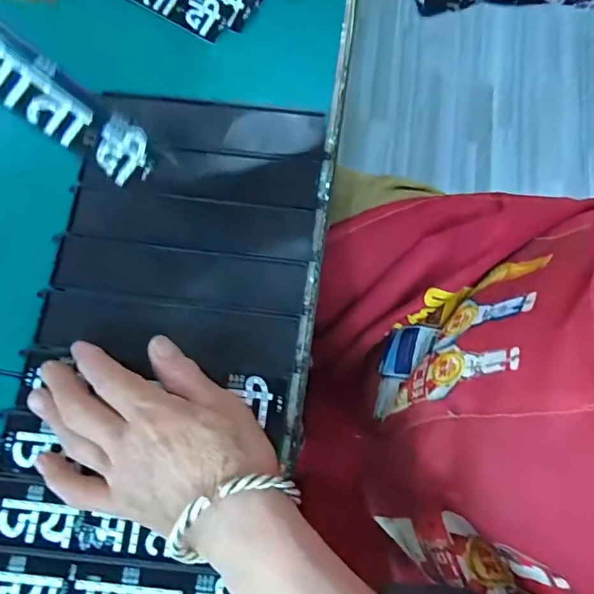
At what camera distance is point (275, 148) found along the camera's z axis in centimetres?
33.6

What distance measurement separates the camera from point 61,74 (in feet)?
0.804

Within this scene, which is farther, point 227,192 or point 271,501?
point 227,192

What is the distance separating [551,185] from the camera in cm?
126.4

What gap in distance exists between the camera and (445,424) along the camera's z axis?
291mm

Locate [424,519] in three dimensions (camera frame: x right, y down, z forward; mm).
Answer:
(84, 145, 299)

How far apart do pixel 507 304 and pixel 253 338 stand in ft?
0.540

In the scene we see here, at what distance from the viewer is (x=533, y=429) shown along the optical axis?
0.793ft

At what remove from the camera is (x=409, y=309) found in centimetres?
35.0

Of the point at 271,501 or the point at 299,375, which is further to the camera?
the point at 299,375

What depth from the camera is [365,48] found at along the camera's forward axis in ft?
3.284

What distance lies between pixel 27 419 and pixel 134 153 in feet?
0.597

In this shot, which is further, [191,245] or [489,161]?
[489,161]

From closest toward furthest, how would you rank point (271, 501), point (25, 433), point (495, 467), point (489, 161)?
point (271, 501)
point (495, 467)
point (25, 433)
point (489, 161)

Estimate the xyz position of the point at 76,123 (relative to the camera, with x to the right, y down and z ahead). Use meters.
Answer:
(-0.124, -0.098, 0.256)

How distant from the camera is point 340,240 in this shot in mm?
371

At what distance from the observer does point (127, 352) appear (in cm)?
30.3

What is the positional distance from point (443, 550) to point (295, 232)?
23.0 cm

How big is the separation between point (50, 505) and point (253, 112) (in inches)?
11.69

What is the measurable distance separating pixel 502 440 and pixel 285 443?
0.422 feet

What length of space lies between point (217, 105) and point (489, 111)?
101.3 centimetres

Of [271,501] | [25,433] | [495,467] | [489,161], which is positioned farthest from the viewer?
[489,161]

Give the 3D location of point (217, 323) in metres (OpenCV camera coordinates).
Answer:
(-0.053, 0.018, 0.307)
